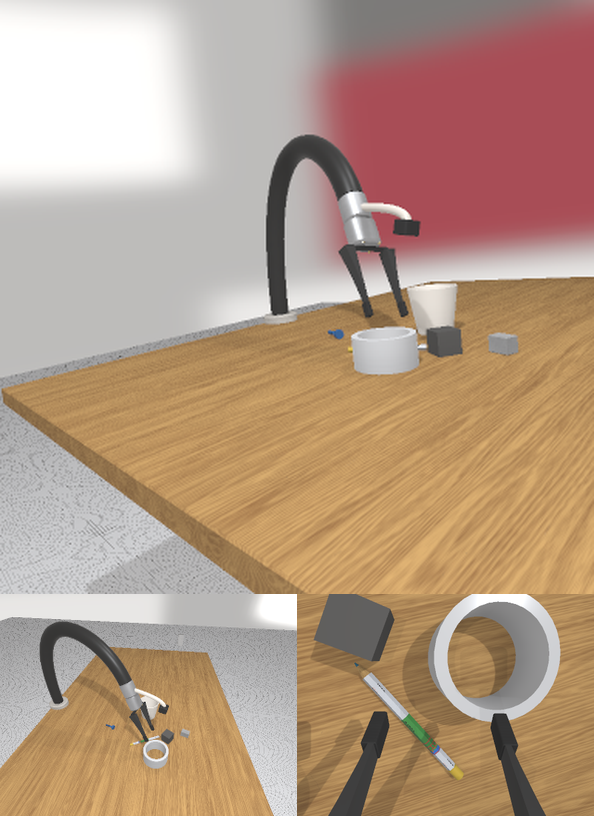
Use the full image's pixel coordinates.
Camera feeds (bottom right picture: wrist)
Checking: how far is the pencil at <409, 722> from my camera right now in centimetres? Roughly is fine.
Roughly 18 cm from the viewpoint.
Checking: how far is the block at <354, 624> from my camera right now in centimetres? Roughly is fine.
Roughly 13 cm from the viewpoint.
Checking: how far is the spot at pixel <580, 703> from my camera right now in centimetres? Roughly is fine.
Roughly 22 cm from the viewpoint.
